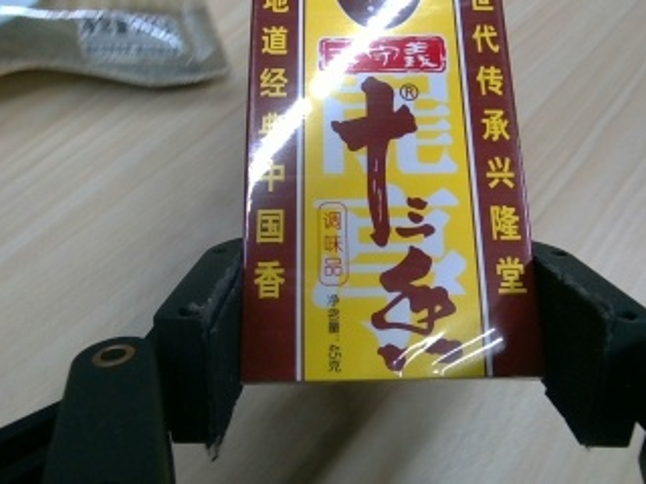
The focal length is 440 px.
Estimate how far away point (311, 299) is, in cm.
7.9
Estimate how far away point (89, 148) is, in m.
0.16
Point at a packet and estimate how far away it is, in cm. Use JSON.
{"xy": [142, 43], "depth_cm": 15.8}
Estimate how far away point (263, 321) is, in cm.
7.8
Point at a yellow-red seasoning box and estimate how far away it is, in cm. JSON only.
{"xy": [388, 257], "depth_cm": 8.0}
